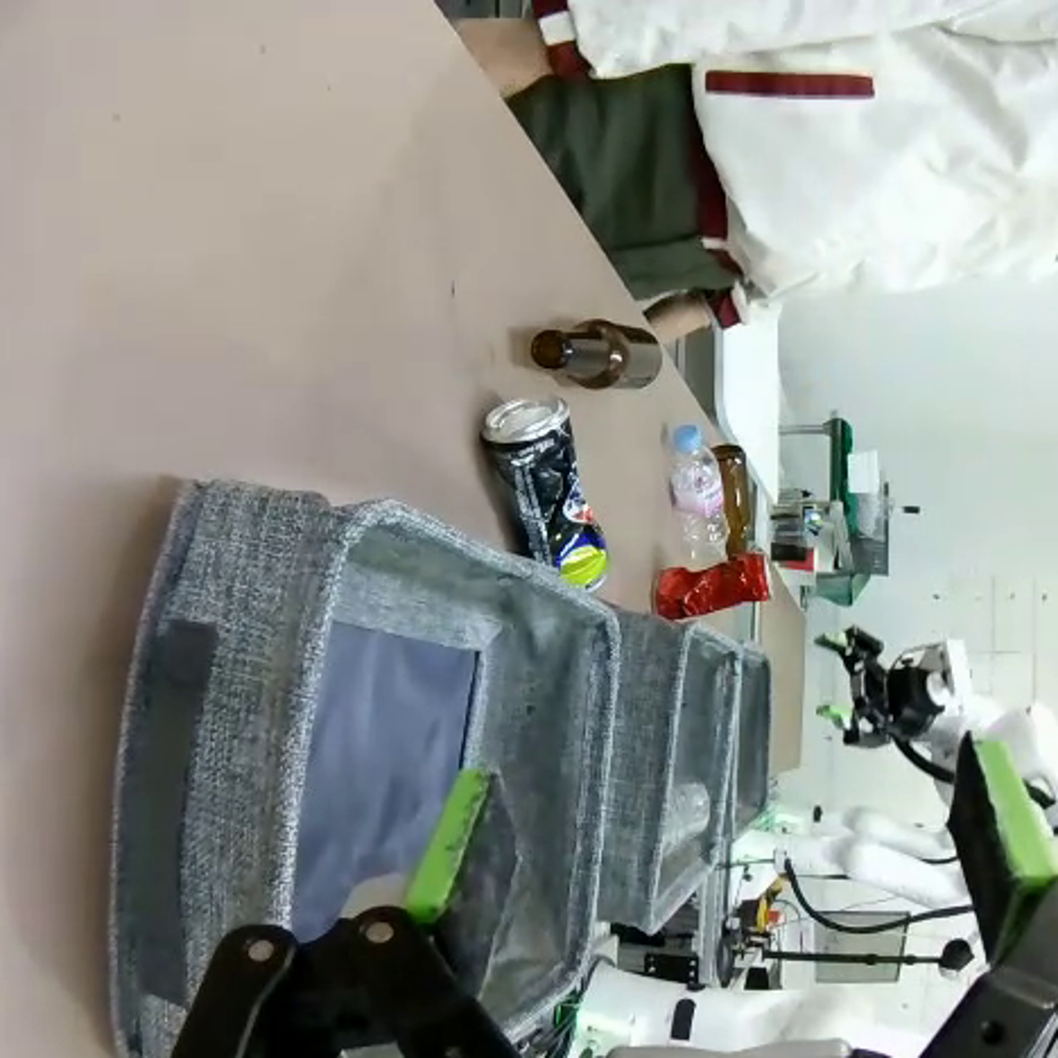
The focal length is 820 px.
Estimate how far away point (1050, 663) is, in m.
3.309
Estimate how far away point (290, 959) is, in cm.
9.0
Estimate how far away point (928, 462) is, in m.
3.641
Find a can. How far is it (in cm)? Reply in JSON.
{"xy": [530, 446], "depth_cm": 47.5}
